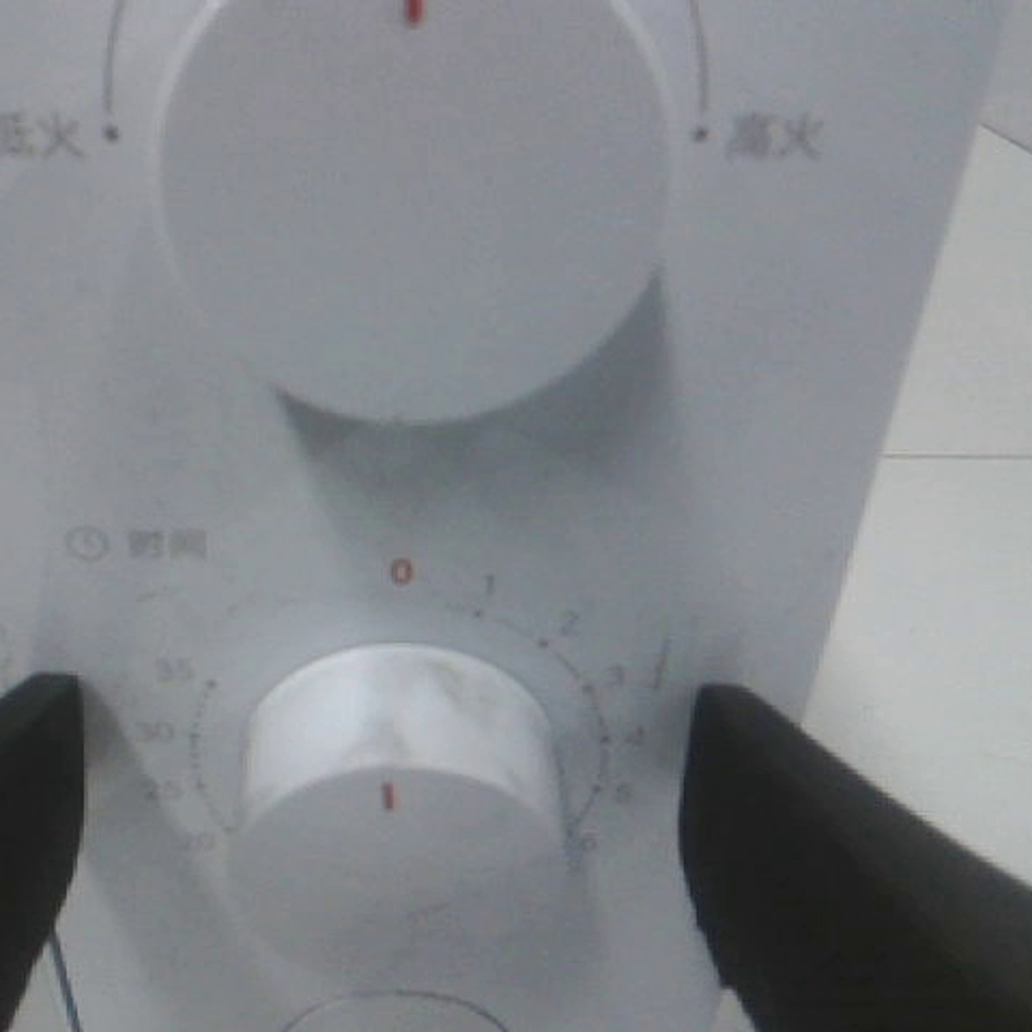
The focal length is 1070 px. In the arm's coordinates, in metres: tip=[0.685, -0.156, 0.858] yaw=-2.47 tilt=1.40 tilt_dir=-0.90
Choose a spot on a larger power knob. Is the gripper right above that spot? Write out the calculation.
Larger power knob: at (416, 194)
Where the gripper would land: (396, 757)
Error right in the image ~ -0.001 m
Error up in the image ~ -0.012 m, ignoring height (the point only appears above the landing spot because of the viewpoint)
Image right, in the arm's axes = (cos(yaw), sin(yaw)) = (cos(-2.47), sin(-2.47)) = (-0.783, -0.622)
Image up, in the arm's axes = (-sin(yaw), cos(yaw)) = (0.622, -0.783)
Move = error right * image right + error up * image up = -0.001 * (-0.783, -0.622) + (-0.012) * (0.622, -0.783) = (-0.007, 0.010) m
Goal = tip + move = (0.685, -0.156) + (-0.007, 0.010) = (0.678, -0.146) m
Length of the move = sqrt((-0.007)**2 + 0.010**2) = 0.012 m
Lined up (within 0.02 m)? 0.012 < 0.02, so yes
